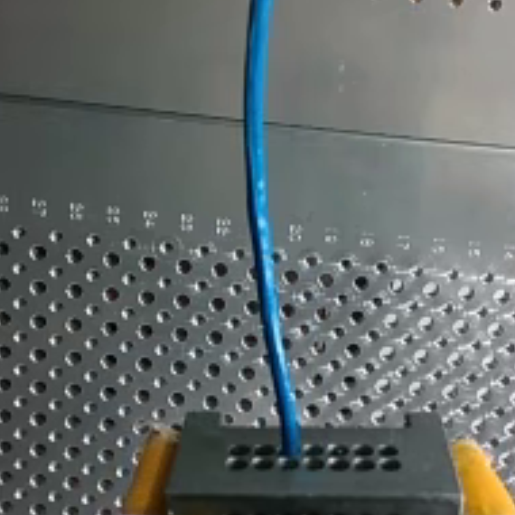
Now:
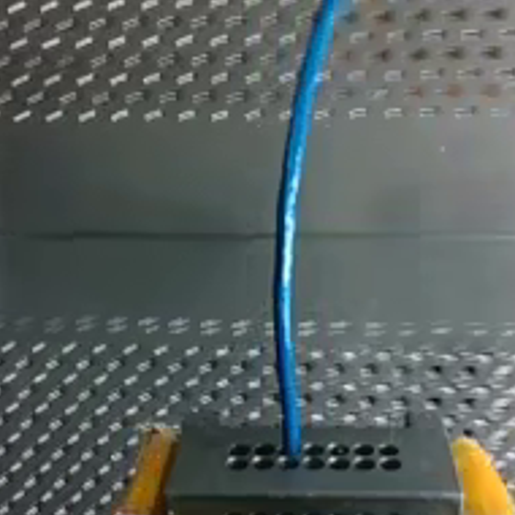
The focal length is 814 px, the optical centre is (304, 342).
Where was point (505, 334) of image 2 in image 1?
[435, 250]
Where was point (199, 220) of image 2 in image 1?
[108, 90]
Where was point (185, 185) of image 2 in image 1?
[94, 46]
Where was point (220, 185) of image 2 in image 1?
[136, 51]
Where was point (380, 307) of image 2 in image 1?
[306, 208]
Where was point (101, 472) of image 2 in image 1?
out of view
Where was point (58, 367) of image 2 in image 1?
out of view
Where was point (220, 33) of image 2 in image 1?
out of view
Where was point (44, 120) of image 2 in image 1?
out of view
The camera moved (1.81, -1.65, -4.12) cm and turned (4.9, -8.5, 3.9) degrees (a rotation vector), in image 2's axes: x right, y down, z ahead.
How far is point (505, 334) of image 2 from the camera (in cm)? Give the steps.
In image 1: (435, 250)
Lens distortion: small
Without the rotation = (435, 250) rotated by (-4.9, 8.5, -3.9) degrees = (557, 305)
Shift in x = 557 - 505 = 52 px
Pixels from centre = 557 - 304 = 253 px
Depth = (focal length · move right - pixels from centre · move ahead) / shift = (814 · 1.81 - 253 · (-4.12)) / 52 = (1473.34 - (-1042.36)) / 52 = 2515.7 / 52 = 48.4 cm
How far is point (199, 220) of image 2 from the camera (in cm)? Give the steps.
In image 1: (108, 90)
Lens distortion: small
Without the rotation = (108, 90) rotated by (-4.9, 8.5, -3.9) degrees = (222, 179)
Shift in y = 179 - 220 = -41 px
Pixels from centre = 179 - 342 = -163 px
Depth = (focal length · move down - pixels from centre · move ahead) / shift = (814 · (-1.65) - (-163) · (-4.12)) / (-41) = (-1343.1 - 671.56) / (-41) = -2014.66 / (-41) = 49.1 cm
